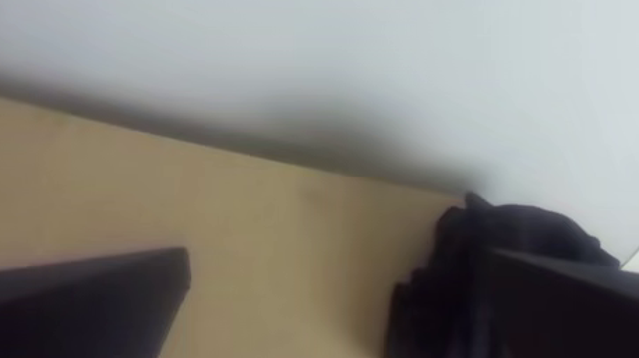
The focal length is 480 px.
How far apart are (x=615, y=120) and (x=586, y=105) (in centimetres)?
5.9

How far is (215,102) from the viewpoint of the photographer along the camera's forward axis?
1.996 ft

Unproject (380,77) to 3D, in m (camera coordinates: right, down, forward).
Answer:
(0.072, -0.121, 0.561)

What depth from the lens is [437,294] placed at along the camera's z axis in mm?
362

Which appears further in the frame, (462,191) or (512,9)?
(462,191)

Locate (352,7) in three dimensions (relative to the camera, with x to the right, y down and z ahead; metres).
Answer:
(0.035, -0.187, 0.500)

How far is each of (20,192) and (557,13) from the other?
0.599m

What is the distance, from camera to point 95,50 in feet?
1.853

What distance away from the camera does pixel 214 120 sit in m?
0.629

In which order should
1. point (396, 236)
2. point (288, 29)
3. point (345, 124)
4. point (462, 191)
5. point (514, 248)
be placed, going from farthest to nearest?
point (462, 191) → point (345, 124) → point (288, 29) → point (396, 236) → point (514, 248)

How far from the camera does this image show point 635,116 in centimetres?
55.1

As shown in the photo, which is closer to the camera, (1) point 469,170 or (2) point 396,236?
(2) point 396,236

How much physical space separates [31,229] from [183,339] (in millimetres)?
175

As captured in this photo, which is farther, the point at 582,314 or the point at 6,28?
the point at 6,28

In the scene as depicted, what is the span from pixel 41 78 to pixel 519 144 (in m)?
0.684

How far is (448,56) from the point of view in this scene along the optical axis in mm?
531

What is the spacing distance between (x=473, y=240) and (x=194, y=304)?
0.755 ft

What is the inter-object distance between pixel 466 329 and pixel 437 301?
0.131 ft

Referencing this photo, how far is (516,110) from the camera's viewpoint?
0.572 metres

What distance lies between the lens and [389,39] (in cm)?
52.4

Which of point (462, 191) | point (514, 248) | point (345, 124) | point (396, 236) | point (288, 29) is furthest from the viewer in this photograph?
point (462, 191)

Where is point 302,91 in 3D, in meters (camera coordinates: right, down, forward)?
(-0.022, -0.108, 0.585)

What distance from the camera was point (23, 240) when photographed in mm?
366
